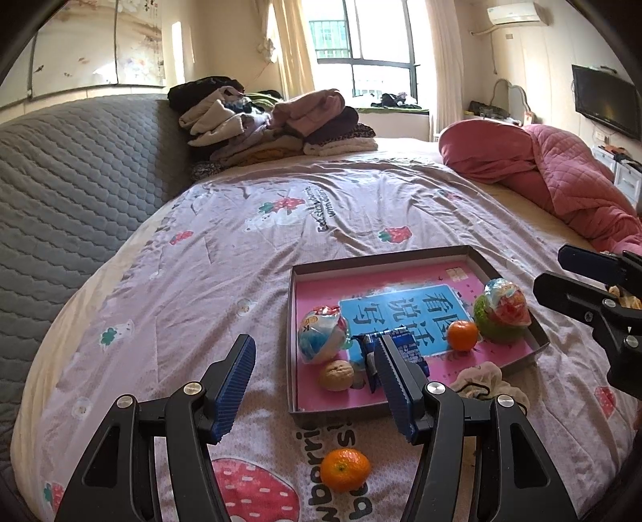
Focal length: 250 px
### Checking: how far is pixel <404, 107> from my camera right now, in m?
Maybe 2.350 meters.

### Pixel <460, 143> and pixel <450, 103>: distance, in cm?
224.8 centimeters

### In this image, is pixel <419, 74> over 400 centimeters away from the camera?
No.

